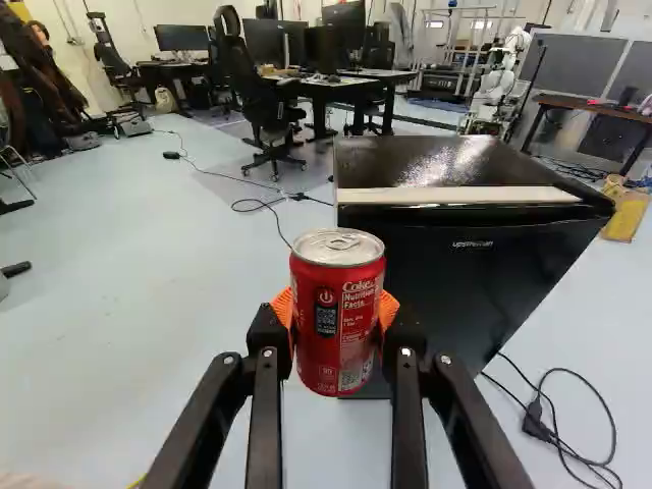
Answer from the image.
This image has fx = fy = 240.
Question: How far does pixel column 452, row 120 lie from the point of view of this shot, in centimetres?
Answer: Approximately 422.1 cm.

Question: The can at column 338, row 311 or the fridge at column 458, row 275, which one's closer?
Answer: Going with the can.

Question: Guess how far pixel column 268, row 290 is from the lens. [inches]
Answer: Close to 49.8 in.

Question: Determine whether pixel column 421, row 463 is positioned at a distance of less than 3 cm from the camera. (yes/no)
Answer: No.

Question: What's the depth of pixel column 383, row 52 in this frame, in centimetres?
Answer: It's about 254.5 cm away.

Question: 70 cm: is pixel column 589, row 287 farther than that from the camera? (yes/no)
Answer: Yes.

